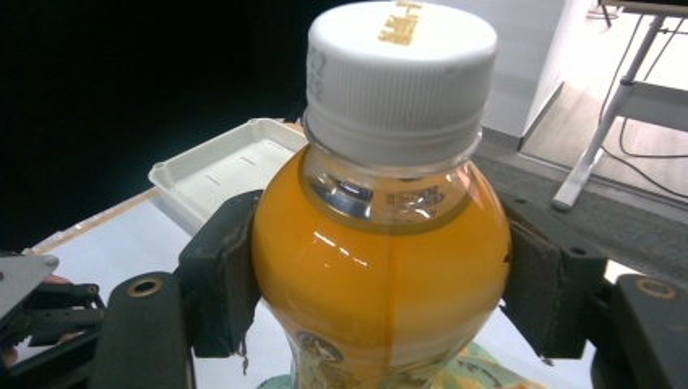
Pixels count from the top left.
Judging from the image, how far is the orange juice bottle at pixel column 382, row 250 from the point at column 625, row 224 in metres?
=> 1.60
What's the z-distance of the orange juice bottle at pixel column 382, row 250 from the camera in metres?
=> 0.07
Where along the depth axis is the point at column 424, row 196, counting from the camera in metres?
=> 0.07
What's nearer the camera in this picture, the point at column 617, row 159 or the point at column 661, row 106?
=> point at column 661, row 106
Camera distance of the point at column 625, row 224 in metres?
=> 1.29
